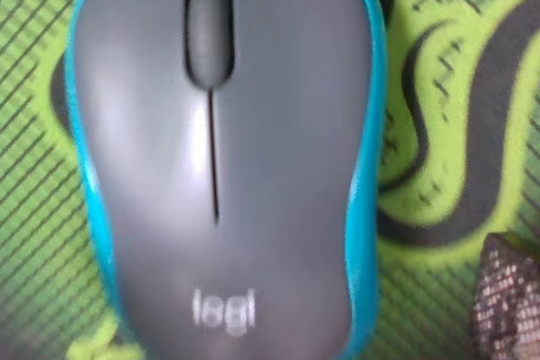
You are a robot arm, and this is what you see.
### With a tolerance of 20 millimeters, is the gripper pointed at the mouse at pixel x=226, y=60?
no

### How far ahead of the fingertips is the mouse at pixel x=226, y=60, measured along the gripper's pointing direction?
About 0.6 inches along the axis.

